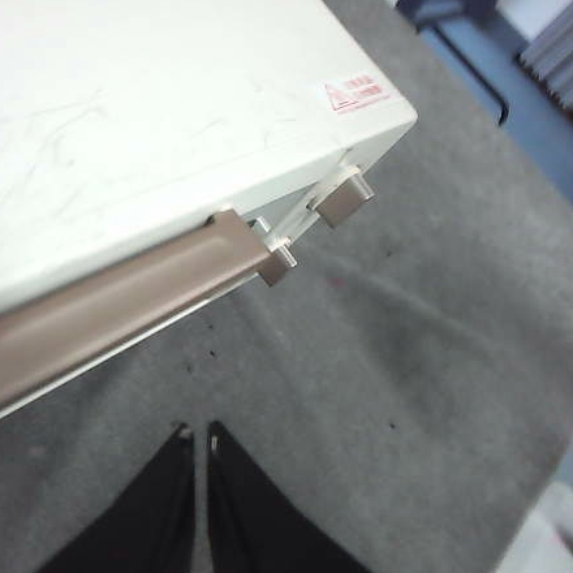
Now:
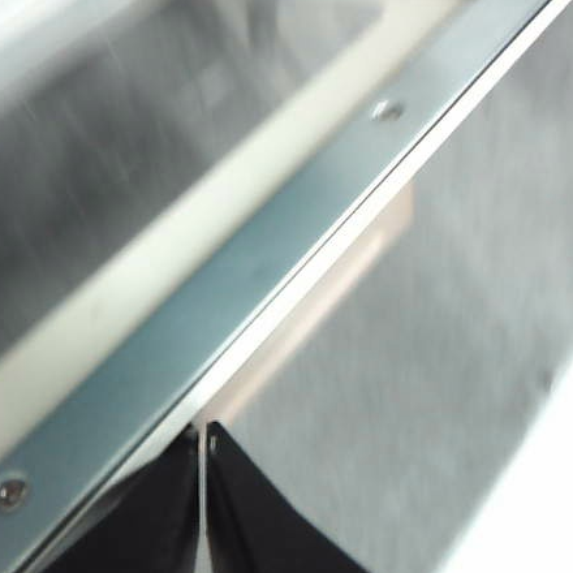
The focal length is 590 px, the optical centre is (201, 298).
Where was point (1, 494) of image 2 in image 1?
out of view
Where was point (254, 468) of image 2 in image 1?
on the gripper
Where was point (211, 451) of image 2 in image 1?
on the gripper
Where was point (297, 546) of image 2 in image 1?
on the gripper
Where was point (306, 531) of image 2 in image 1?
on the gripper
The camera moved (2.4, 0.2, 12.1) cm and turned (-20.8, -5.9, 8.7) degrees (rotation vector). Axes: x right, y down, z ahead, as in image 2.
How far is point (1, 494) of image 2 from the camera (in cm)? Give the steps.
Match in image 1: out of view, so can't triangulate
Depth by eye ≈ 11.2 cm
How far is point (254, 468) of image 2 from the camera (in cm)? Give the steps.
Match in image 1: it moves with the camera, so can't triangulate
Depth by eye ≈ 9.8 cm
